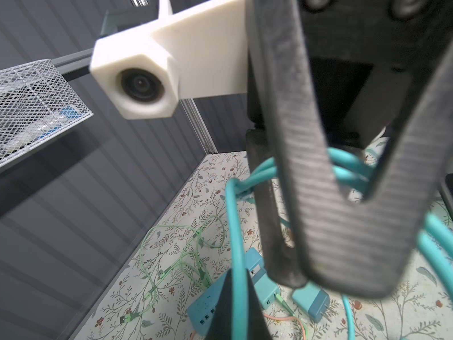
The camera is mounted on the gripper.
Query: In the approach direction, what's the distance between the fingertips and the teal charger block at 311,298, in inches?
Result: 4.8 in
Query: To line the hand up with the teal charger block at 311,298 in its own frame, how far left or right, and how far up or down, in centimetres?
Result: Right: 11.8 cm, then down: 21.8 cm
